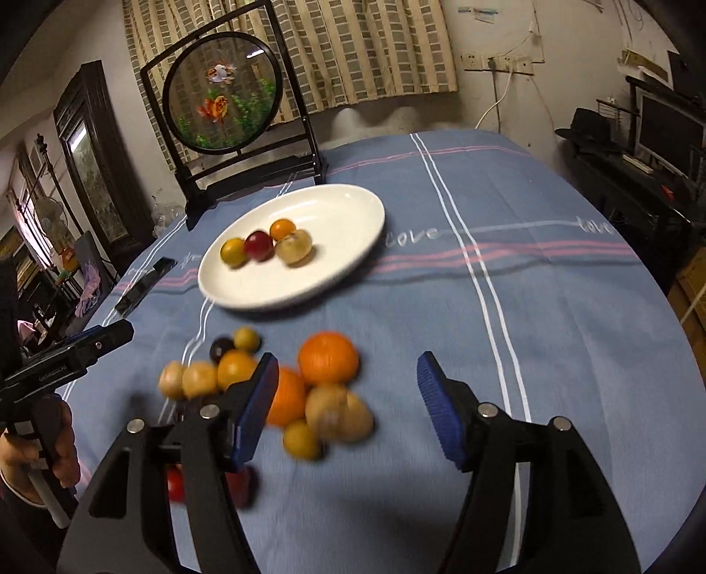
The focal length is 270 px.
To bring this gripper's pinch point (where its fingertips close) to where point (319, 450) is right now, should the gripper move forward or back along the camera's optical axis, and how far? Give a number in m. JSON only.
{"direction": "forward", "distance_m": 0.023}

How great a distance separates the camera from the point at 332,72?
0.845 metres

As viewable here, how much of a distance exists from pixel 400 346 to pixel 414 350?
0.012 meters

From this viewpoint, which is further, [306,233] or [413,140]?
[413,140]

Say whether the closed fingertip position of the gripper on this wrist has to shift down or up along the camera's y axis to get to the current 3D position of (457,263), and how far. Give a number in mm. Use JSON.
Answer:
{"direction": "up", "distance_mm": 61}

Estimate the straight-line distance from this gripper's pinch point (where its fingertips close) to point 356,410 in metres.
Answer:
0.043

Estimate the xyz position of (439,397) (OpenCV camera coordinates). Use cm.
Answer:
(3.2, 3.8, 8.7)

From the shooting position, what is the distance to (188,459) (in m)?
0.050

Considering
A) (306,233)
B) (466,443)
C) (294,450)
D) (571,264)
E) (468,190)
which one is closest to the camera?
(466,443)

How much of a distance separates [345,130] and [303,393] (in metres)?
1.161

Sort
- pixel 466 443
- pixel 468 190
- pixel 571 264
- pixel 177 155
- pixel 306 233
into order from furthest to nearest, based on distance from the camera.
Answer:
pixel 177 155 → pixel 468 190 → pixel 306 233 → pixel 571 264 → pixel 466 443

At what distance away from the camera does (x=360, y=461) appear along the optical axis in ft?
0.499

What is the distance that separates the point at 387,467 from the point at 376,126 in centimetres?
119.6

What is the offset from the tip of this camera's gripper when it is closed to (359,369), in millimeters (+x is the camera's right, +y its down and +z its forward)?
(7, 26, 74)

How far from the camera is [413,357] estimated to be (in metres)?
0.199

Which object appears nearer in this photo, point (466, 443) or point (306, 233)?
point (466, 443)

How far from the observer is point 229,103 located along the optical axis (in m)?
0.444

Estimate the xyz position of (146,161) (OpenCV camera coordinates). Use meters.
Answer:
(-1.224, -0.765, 1.160)

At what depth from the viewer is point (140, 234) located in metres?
1.280

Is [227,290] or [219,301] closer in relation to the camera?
[219,301]

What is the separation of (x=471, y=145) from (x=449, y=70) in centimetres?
56.2

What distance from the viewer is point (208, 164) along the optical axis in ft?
3.939

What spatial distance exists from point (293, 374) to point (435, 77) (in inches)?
42.64

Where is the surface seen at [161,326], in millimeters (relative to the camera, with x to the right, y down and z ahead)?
(-264, 53, 312)

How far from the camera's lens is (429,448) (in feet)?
0.480

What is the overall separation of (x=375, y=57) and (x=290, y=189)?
2.469 feet

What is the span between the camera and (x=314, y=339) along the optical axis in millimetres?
197
